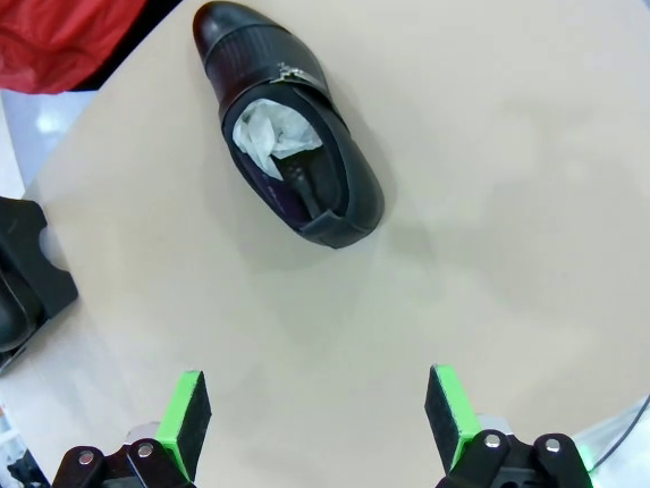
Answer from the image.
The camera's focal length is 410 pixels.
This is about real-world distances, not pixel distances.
est. distance the spot at pixel (302, 17) to the spot at pixel (605, 74) = 280 millimetres
d(the spot at pixel (506, 335), the spot at pixel (338, 75)) = 273 millimetres
the spot at pixel (338, 75) camera distance = 349 millimetres
larger camera distance the spot at pixel (10, 393) or the spot at pixel (506, 335) = the spot at pixel (10, 393)
